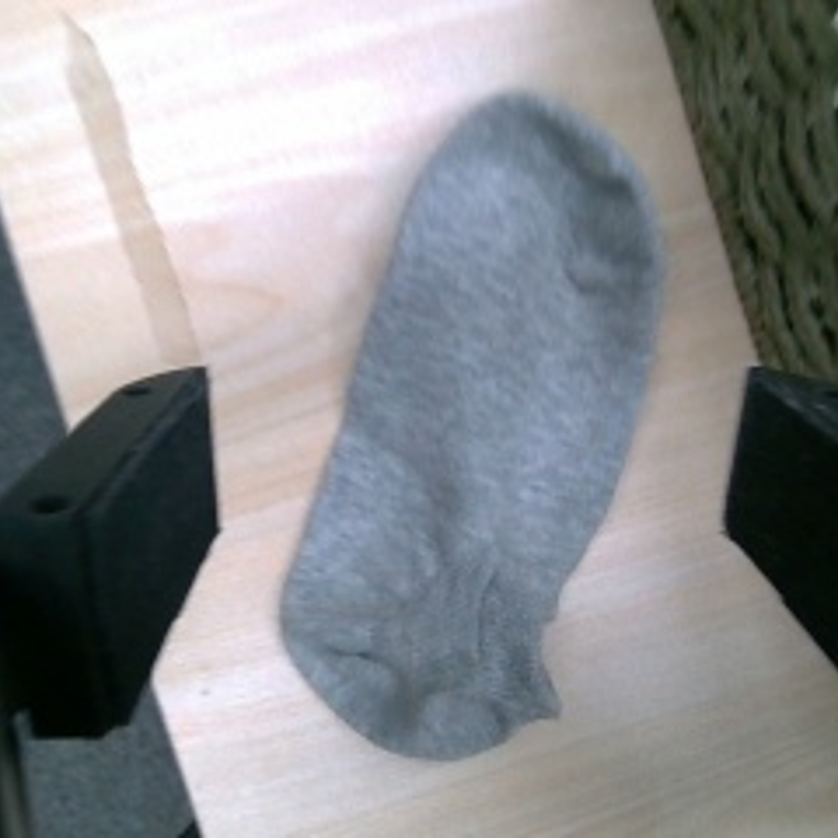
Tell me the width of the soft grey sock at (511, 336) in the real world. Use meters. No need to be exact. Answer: 0.07 m wide.
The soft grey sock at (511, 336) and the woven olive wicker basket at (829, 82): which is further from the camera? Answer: The soft grey sock is further away.
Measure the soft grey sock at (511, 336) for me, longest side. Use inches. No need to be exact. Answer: Best guess, 6 in.
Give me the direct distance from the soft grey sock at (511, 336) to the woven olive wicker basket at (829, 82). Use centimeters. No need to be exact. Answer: They're about 8 cm apart.
